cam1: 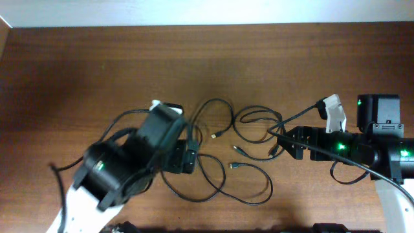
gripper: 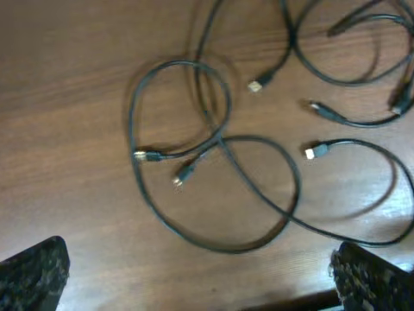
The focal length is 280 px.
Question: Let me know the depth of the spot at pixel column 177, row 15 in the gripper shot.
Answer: Looks like 37 cm.

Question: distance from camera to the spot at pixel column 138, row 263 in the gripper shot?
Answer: Somewhere near 36 cm.

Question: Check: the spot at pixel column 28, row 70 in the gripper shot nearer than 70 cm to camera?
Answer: Yes

